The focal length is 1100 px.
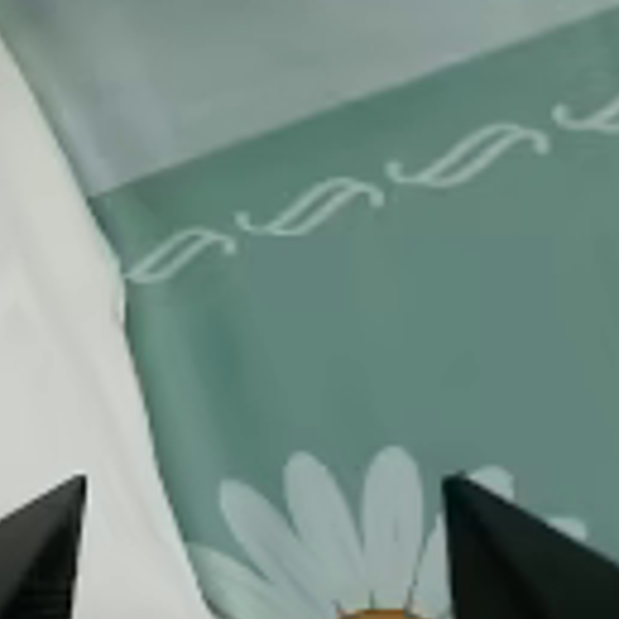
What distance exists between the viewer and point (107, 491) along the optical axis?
0.29 meters

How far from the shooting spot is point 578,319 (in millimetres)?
251

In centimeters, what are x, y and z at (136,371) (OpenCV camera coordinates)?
(-4.4, 1.6, 27.9)

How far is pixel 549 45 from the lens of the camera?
0.775 ft

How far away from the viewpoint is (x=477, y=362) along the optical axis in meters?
0.26

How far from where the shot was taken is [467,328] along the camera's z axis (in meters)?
0.26

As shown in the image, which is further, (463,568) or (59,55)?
(59,55)

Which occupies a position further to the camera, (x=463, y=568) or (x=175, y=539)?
(x=175, y=539)

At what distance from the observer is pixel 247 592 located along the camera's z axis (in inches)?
11.43

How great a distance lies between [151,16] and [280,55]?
0.03 m

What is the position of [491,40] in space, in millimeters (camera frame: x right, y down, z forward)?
(39, -58, 238)

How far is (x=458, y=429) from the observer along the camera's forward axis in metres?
0.27

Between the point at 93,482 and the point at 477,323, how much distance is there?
111mm

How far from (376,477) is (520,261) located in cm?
6.5

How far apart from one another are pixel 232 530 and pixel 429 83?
4.89 inches

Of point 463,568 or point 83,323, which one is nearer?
point 463,568

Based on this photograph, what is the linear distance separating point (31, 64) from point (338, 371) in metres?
0.10

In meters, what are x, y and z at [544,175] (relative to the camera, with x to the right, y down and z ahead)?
(0.052, -0.030, 0.244)

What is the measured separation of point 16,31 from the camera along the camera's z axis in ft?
0.86

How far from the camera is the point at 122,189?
267 mm

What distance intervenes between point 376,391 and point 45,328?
0.09 m
